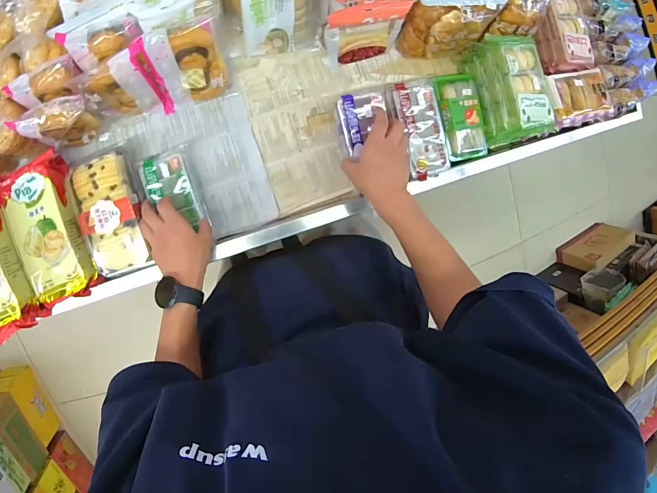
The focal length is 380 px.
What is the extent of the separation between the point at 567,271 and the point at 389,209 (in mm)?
1576

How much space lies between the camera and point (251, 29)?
1.738ft

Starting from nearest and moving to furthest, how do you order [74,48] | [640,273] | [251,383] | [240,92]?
[251,383]
[74,48]
[240,92]
[640,273]

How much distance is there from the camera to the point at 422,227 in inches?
19.43

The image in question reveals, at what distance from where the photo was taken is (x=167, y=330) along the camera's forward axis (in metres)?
0.454

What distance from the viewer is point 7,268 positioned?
420mm

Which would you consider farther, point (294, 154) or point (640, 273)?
point (640, 273)

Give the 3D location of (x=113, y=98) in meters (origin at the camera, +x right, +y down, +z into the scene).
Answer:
(-0.343, -0.236, 0.505)

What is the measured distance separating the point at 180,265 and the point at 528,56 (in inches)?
26.53

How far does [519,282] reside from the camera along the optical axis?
391mm

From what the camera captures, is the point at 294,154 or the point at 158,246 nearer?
the point at 158,246

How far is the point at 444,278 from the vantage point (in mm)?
471

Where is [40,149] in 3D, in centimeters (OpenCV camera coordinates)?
(-51.1, -16.9, 51.8)

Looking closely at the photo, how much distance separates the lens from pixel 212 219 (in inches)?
25.89

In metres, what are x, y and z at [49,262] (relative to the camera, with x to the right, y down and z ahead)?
(-0.437, 0.031, 0.480)

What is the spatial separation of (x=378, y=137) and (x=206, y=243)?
298 millimetres

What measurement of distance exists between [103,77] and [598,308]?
180.8cm

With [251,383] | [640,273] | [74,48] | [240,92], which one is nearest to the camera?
[251,383]

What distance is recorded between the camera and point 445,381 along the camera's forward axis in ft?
0.892

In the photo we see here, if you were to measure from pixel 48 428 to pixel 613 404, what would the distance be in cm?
189.8

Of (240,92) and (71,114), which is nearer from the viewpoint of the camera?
(71,114)

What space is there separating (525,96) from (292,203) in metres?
0.465

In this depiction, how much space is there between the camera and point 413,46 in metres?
0.620
